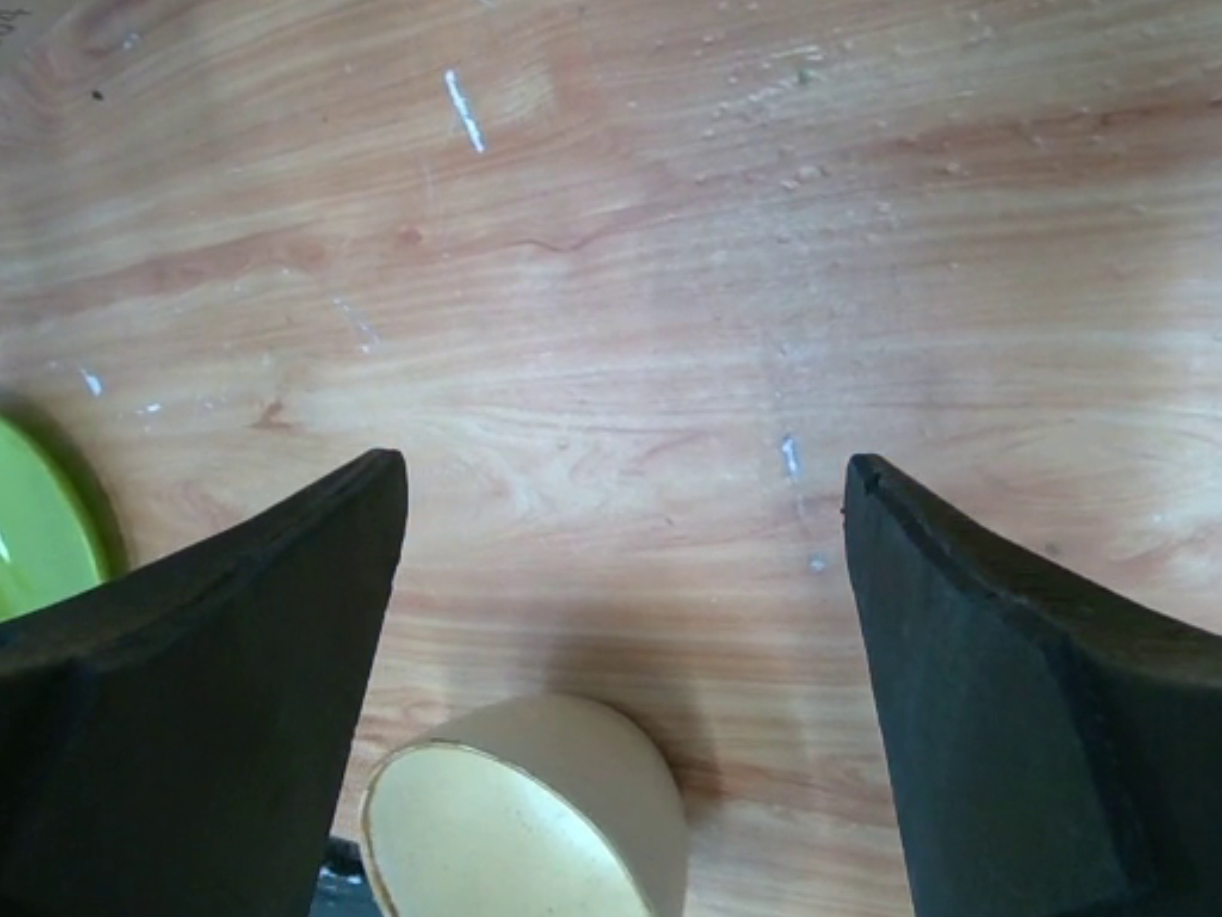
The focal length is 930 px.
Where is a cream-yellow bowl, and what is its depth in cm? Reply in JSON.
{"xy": [533, 815], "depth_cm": 26.6}
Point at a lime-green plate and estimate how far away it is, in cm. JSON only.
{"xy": [8, 521], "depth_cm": 47.4}
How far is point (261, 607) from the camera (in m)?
0.096
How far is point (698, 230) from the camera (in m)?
0.258
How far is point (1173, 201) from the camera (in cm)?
20.3
